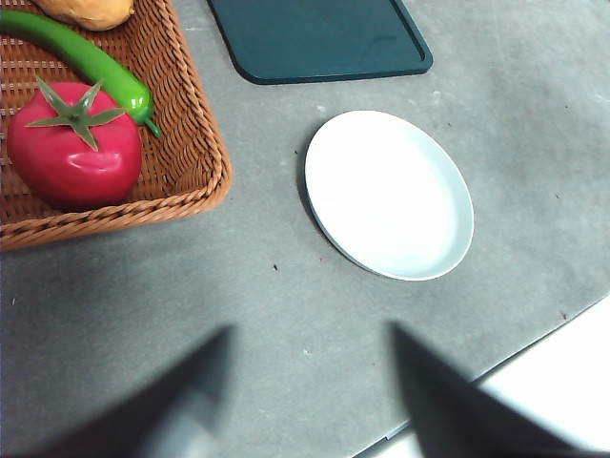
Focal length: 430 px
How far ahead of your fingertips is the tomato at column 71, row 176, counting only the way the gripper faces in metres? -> 0.144 metres
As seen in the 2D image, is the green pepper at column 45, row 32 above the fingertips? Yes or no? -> yes
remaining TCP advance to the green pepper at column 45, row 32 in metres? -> 0.255 metres
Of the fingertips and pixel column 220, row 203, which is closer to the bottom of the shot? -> the fingertips
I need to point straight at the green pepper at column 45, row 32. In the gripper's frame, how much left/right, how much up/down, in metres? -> left: 0.204 metres; up: 0.096 metres
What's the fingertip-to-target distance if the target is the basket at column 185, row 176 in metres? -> 0.239 metres
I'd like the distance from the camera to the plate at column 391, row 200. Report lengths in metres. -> 0.435 metres
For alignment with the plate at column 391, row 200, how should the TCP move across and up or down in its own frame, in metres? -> right: 0.078 metres; down: 0.054 metres
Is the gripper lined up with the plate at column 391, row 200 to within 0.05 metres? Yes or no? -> no
